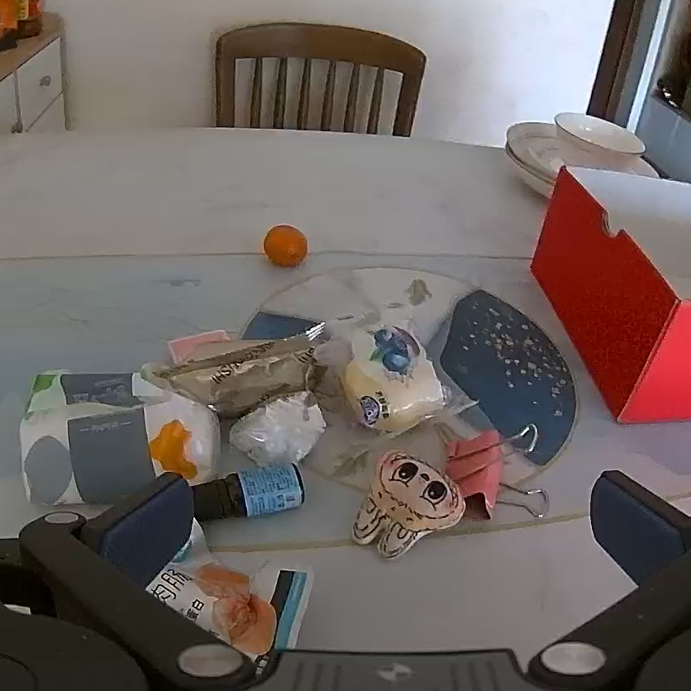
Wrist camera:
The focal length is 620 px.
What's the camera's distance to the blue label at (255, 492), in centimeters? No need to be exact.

31 centimeters

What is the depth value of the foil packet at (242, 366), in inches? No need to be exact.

13 inches

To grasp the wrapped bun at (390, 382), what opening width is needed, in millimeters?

55 millimeters

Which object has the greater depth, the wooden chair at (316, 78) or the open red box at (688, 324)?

the wooden chair

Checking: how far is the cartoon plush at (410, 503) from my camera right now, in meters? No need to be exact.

0.31 meters

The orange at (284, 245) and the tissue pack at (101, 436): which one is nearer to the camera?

the tissue pack

